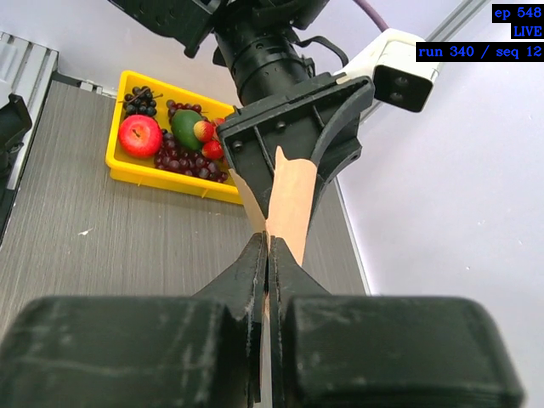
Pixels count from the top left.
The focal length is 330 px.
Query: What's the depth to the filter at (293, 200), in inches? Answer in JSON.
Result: {"result_in": 7.2}
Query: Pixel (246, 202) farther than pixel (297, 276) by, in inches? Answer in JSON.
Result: {"result_in": 4.5}
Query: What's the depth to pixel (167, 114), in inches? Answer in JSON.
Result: {"result_in": 28.6}
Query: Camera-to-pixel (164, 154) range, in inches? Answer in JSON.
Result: {"result_in": 25.3}
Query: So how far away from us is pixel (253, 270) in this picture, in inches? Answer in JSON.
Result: {"result_in": 3.9}
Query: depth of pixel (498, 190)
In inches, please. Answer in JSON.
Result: {"result_in": 24.0}
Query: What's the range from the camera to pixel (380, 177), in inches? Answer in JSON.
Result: {"result_in": 33.7}
